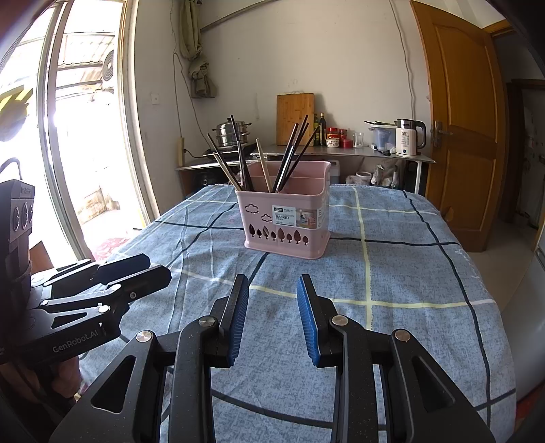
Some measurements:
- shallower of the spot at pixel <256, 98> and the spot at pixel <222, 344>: The spot at pixel <222, 344>.
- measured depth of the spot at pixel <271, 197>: 1 foot.
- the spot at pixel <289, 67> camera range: 4 feet.
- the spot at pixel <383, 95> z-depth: 4 feet.
